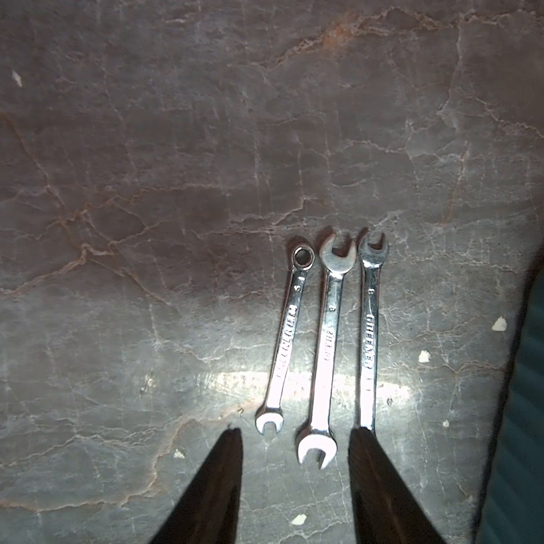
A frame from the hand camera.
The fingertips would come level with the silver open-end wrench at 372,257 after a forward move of eight centimetres.
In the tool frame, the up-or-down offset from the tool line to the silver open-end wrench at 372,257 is two centimetres up.
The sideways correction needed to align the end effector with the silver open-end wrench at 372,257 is four centimetres to the right.
